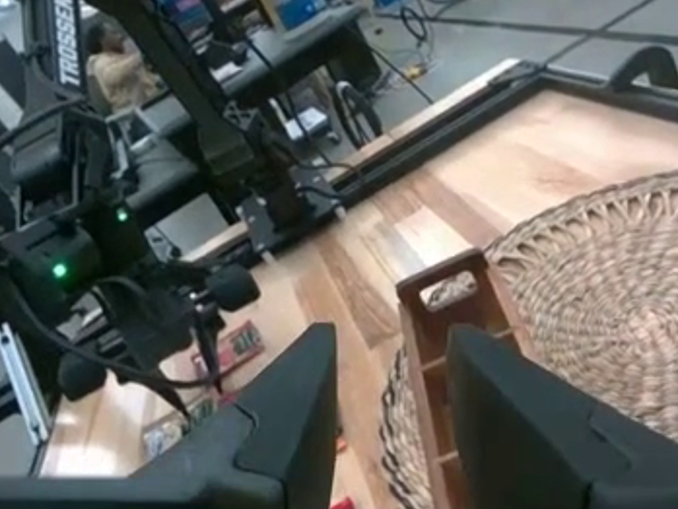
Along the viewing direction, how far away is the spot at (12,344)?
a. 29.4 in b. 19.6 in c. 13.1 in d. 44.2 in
a
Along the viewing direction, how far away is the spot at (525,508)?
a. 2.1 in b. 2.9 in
b
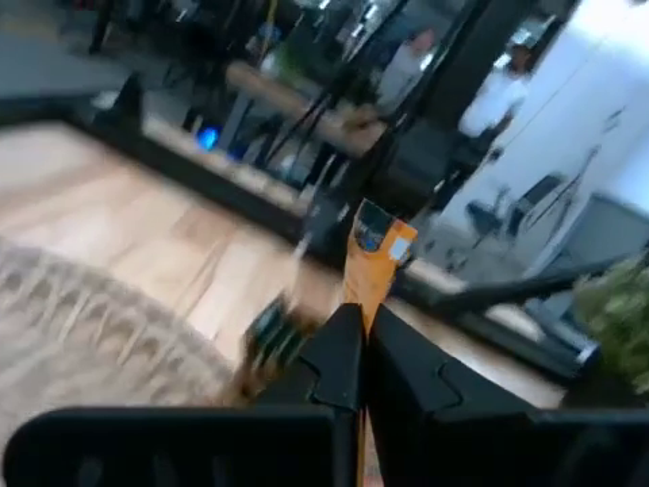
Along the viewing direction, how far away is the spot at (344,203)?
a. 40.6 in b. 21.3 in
b
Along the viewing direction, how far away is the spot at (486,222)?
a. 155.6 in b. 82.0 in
a
